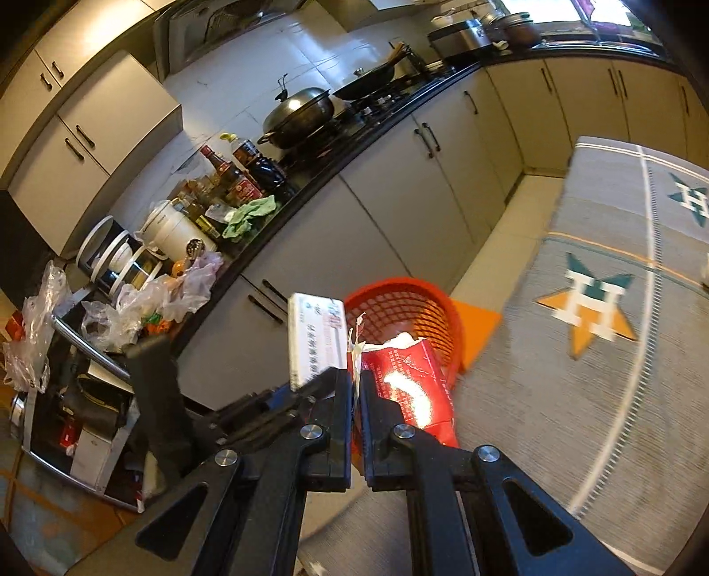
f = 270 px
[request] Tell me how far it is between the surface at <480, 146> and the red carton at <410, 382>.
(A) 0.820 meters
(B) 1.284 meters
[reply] B
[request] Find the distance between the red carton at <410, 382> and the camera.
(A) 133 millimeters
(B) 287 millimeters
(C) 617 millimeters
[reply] A
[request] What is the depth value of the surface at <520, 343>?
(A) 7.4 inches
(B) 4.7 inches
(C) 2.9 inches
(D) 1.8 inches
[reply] A
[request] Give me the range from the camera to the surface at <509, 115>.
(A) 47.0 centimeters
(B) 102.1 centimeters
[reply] B
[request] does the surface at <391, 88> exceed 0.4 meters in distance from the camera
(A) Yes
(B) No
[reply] A
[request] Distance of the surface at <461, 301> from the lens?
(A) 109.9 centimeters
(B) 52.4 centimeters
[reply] A
